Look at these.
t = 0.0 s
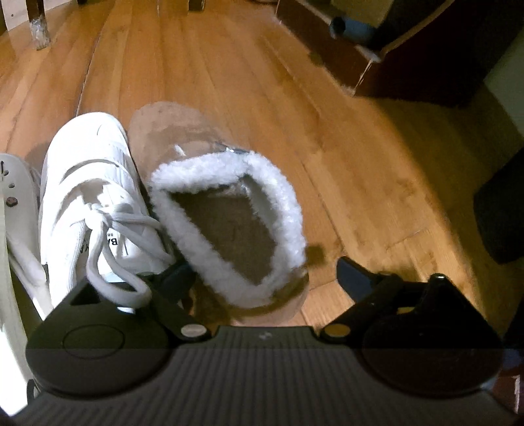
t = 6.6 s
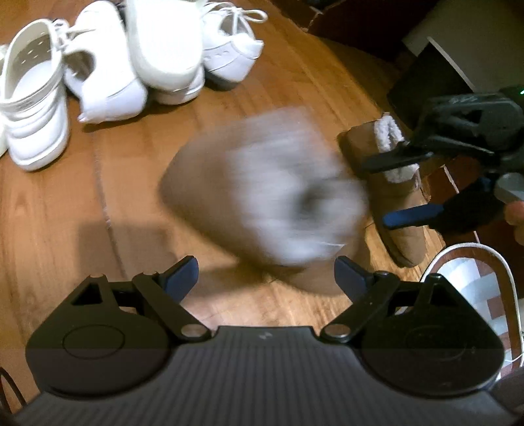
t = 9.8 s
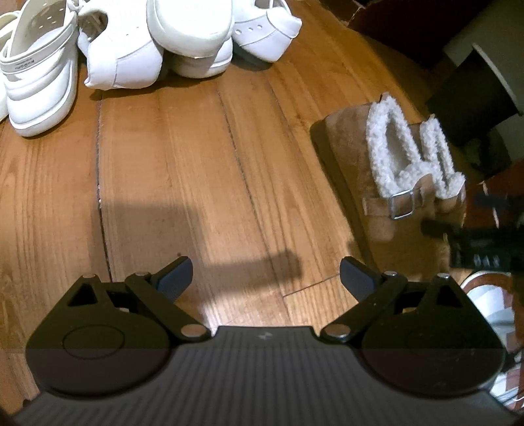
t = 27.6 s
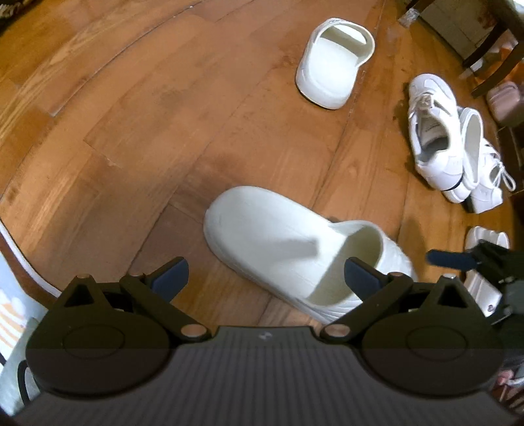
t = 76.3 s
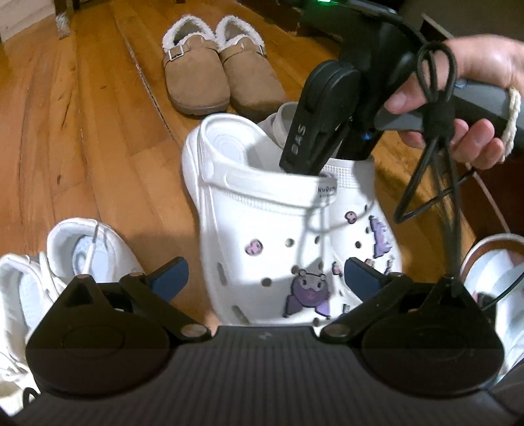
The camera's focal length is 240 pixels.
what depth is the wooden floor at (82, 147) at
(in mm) 301 millimetres
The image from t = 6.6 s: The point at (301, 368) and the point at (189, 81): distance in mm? 266 millimetres
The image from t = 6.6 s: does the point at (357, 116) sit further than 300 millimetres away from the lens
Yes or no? yes
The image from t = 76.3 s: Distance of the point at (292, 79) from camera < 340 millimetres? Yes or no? no
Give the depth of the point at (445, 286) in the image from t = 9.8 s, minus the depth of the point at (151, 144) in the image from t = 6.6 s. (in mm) -186 millimetres
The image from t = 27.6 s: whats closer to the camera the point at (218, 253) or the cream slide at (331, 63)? the point at (218, 253)
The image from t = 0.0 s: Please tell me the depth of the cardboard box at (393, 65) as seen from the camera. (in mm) 335 millimetres
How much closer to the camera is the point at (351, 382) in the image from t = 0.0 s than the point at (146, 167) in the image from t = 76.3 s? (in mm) 273 millimetres
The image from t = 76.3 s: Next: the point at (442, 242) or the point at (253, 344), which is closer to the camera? the point at (253, 344)
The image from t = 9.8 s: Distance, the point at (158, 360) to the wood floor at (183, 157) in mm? 194 millimetres
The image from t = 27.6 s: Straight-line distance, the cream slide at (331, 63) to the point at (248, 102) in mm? 155 millimetres
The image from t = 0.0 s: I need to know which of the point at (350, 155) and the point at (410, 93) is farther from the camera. the point at (410, 93)
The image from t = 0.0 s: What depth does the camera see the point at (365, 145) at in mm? 326 millimetres
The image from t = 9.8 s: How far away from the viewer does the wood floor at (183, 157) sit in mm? 216 millimetres
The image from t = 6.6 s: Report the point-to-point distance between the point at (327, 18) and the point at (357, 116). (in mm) 378 millimetres
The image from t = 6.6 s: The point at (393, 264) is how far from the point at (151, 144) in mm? 379 millimetres
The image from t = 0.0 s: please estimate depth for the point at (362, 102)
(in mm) 380 millimetres
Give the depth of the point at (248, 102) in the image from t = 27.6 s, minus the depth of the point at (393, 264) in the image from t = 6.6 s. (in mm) -52 millimetres
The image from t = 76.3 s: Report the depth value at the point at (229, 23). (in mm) 360 millimetres
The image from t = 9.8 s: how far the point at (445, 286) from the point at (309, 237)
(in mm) 164 millimetres
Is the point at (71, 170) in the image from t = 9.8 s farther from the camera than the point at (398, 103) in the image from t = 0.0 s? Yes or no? no
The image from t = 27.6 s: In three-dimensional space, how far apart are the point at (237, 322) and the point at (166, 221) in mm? 117 millimetres
